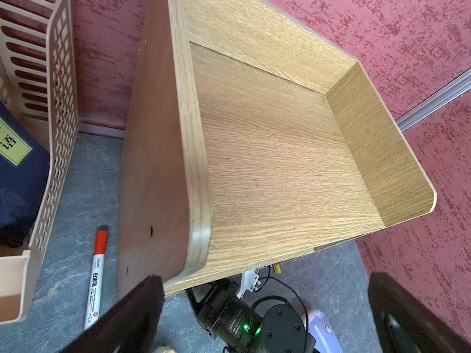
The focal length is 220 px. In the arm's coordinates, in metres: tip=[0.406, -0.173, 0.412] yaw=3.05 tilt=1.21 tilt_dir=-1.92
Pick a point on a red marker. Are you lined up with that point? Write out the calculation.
Red marker: at (96, 283)
Spot straight below the gripper: (202, 304)
Offset right in the image ≈ -0.074 m
Offset up in the image ≈ 0.051 m
Image right, in the arm's axes = (cos(yaw), sin(yaw)) = (cos(3.05), sin(3.05)) = (-0.996, 0.091)
Image up, in the arm's axes = (-sin(yaw), cos(yaw)) = (-0.091, -0.996)
Move = offset right × image right + offset up × image up = -0.074 × (-0.996, 0.091) + 0.051 × (-0.091, -0.996) = (0.069, -0.058) m
New position = tip + move = (0.406, -0.173) + (0.069, -0.058) = (0.475, -0.231) m
Distance to move = √(0.069² + (-0.058)²) = 0.090 m
Lined up (within 0.02 m)? 0.090 ≥ 0.02, so no
